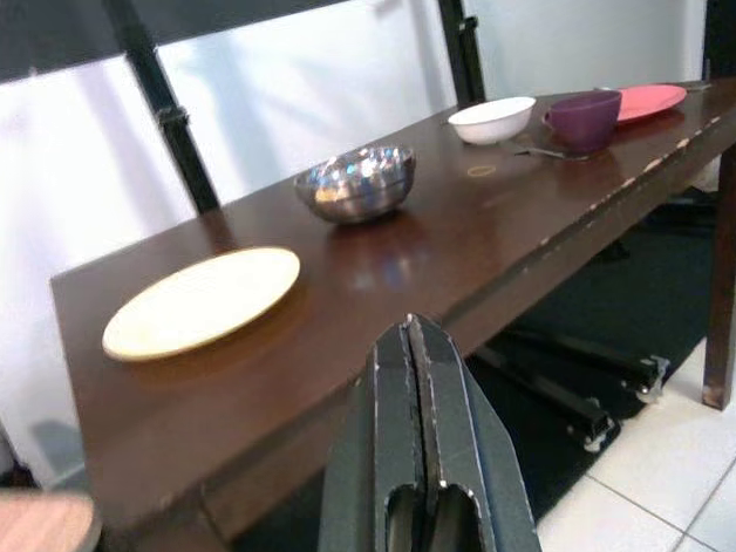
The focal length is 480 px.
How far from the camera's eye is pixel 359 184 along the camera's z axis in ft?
1.89

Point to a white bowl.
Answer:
(491, 118)

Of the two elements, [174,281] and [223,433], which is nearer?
[223,433]

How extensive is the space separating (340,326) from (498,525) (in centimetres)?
35.0

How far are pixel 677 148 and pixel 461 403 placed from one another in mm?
623

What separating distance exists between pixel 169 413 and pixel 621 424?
3.290ft

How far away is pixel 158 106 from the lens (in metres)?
0.89

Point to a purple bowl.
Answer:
(583, 118)

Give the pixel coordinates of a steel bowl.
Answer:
(354, 182)

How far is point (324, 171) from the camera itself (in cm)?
68.4

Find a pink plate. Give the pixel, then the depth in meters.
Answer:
(651,102), 0.718 meters

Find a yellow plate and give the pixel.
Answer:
[200,301]

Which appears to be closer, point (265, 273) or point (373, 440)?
point (373, 440)

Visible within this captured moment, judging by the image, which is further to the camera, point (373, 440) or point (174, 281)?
point (174, 281)

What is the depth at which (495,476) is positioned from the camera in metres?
0.07

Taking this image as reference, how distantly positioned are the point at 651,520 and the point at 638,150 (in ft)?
2.18

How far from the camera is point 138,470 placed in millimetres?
319

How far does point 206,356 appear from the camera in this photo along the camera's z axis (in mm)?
423

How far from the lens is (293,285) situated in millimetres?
502

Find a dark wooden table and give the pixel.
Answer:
(379, 263)

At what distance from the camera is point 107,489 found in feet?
1.01

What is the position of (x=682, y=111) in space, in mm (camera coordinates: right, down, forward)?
(448, -234, 670)

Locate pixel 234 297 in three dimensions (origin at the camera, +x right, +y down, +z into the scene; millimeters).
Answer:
(-143, 22, 513)
